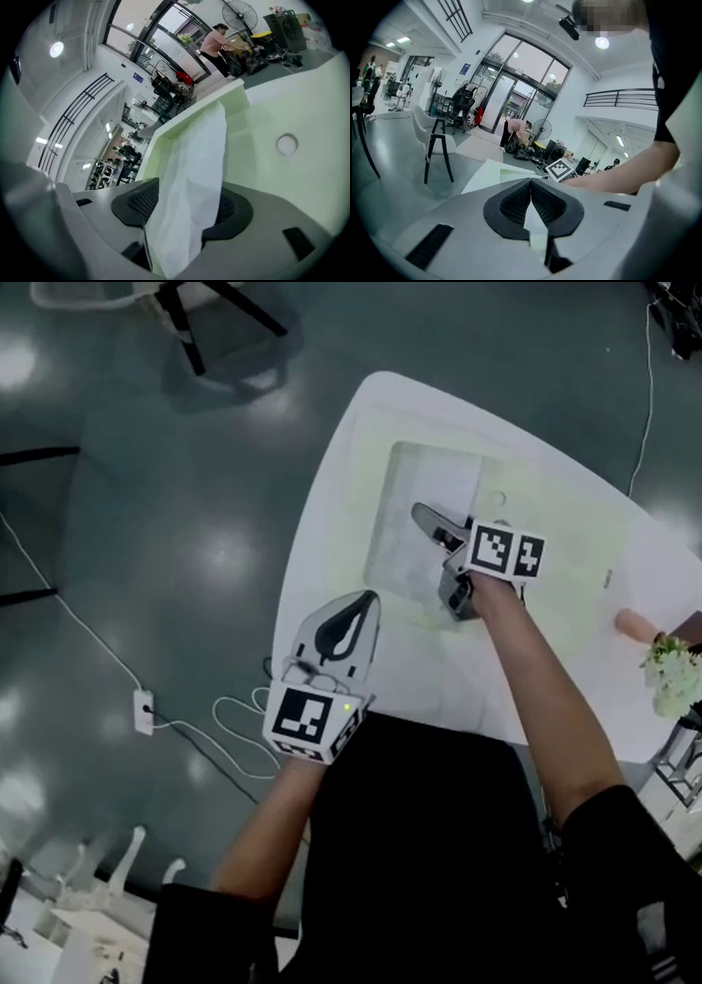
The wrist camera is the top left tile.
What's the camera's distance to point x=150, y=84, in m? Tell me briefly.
From the viewpoint of this photo, point x=150, y=84 is 2.839 m away.

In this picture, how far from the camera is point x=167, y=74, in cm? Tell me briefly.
Point x=167, y=74 has a depth from the camera of 226.9 cm.

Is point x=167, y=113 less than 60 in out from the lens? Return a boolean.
false

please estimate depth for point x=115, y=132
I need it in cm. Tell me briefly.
Point x=115, y=132 is at a depth of 492.9 cm.

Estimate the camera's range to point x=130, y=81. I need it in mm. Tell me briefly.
Point x=130, y=81 appears at a camera distance of 2825 mm.

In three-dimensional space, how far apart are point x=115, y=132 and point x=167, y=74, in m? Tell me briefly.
As the crow flies, point x=115, y=132 to point x=167, y=74 is 5.097 m.

